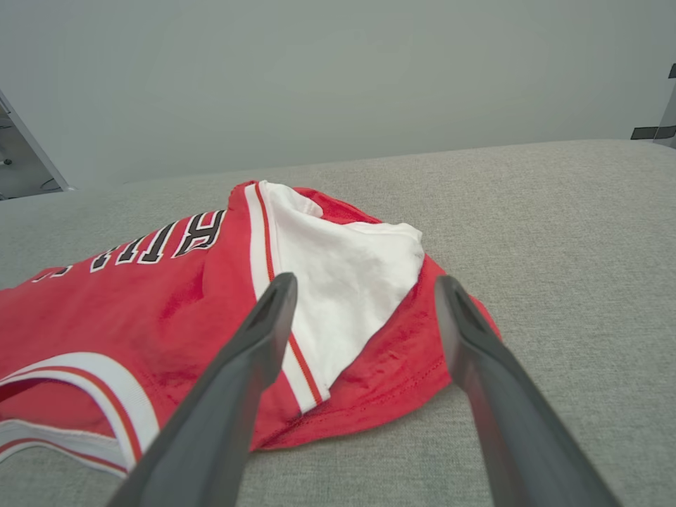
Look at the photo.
Question: Tell which is farther away: point column 279, row 251 or point column 605, row 44.
Answer: Point column 605, row 44.

Question: Need depth of point column 274, row 203 from the camera.
Answer: 0.237 m.

Question: In terms of distance from the camera, does point column 37, row 345 exceed point column 493, row 160?
Answer: No.

Question: depth from camera for point column 270, row 132
Answer: 0.627 m.

